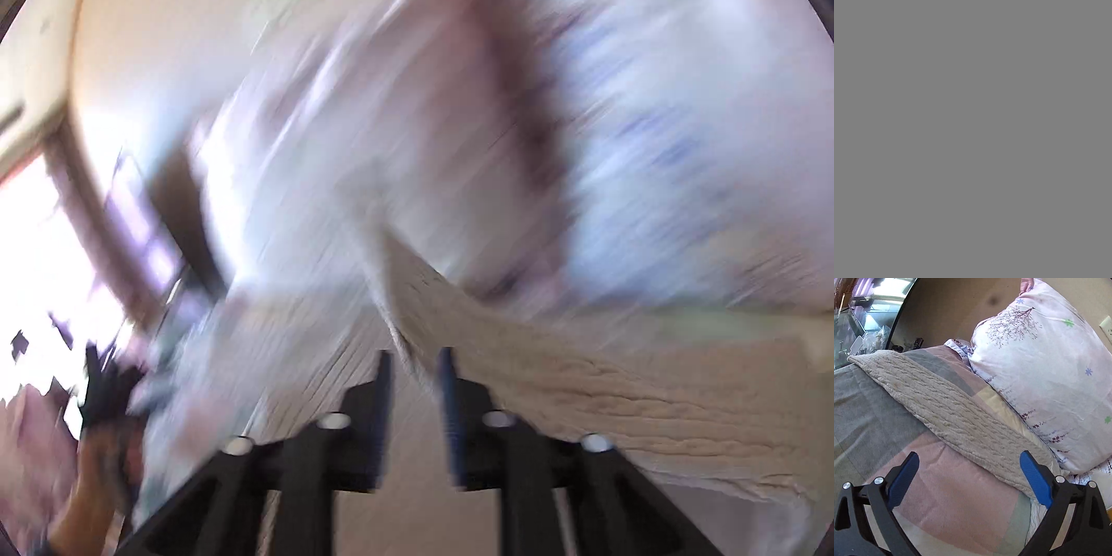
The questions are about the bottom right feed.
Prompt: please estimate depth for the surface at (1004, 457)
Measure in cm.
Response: Approx. 20.0 cm.

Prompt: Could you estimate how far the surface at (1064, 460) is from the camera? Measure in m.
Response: Approx. 0.316 m.

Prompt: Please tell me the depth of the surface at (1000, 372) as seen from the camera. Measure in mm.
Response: Approx. 292 mm.

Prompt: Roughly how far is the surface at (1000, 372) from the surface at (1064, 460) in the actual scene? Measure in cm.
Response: Approx. 32.4 cm.

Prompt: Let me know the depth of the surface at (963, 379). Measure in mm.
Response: Approx. 262 mm.

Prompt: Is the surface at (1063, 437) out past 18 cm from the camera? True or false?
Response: True.

